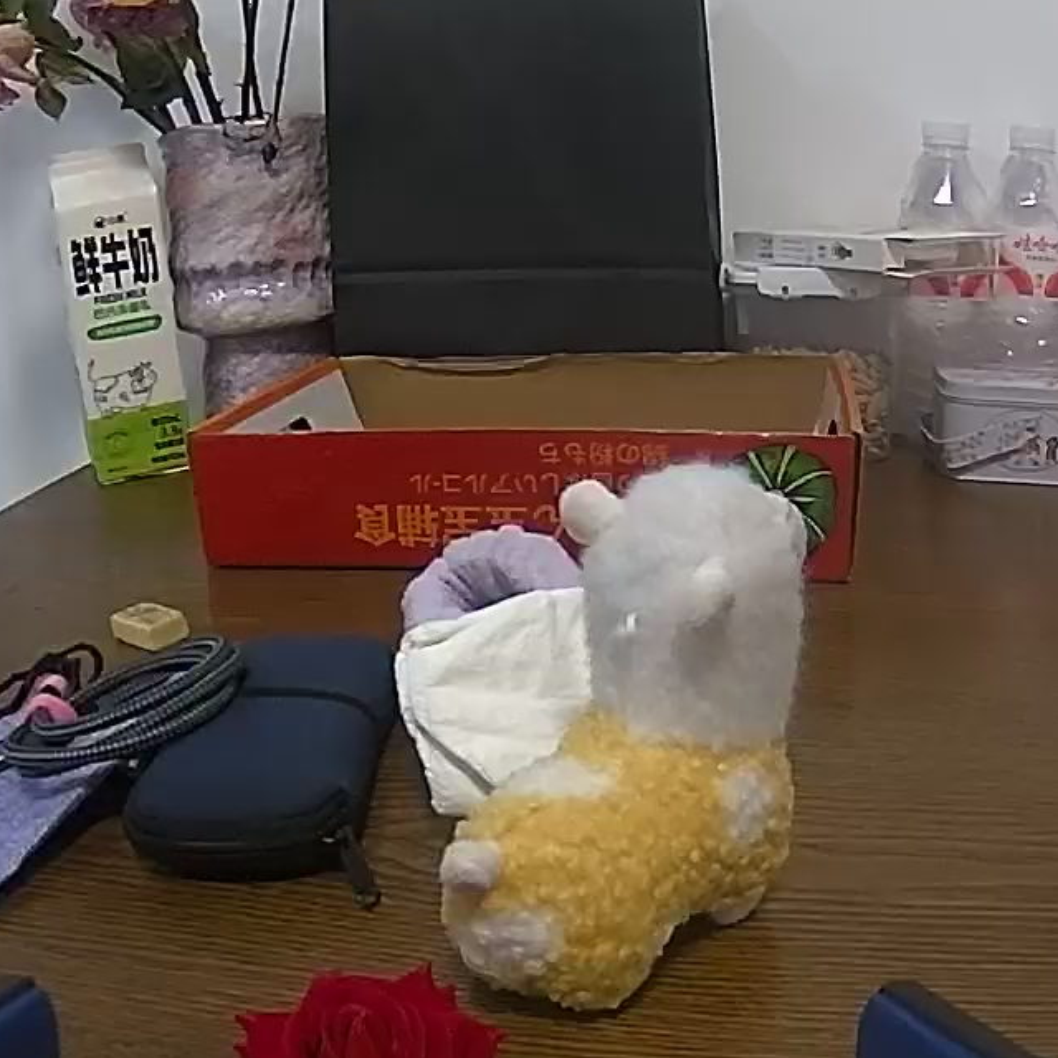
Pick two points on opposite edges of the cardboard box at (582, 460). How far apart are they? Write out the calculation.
Real size: about 31.9 cm
Edges: (190, 451), (858, 468)
Size in pixels = sqrt((858 - 190)^2 + (468 - 451)^2) = 668 px
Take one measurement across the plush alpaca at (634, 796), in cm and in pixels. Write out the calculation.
Real size: about 13.0 cm
Edges: (566, 1005), (741, 469)
Size in pixels = sqrt((741 - 566)^2 + (1005 - 469)^2) = 564 px
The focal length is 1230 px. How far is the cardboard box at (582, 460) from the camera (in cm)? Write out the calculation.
Depth = focal length * real size / size in pixels = 1230 * 31.9 / 668 = 58.7 cm
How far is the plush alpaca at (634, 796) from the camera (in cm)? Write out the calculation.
Depth = focal length * real size / size in pixels = 1230 * 13.0 / 564 = 28.4 cm
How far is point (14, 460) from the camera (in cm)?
102.7
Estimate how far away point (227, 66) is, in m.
0.837
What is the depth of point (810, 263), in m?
0.693
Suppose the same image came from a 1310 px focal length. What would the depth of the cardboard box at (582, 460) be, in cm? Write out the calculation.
Depth = focal length * real size / size in pixels = 1310 * 31.9 / 668 = 62.6 cm
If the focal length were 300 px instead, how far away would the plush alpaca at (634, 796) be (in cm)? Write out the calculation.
Depth = focal length * real size / size in pixels = 300 * 13.0 / 564 = 6.9 cm
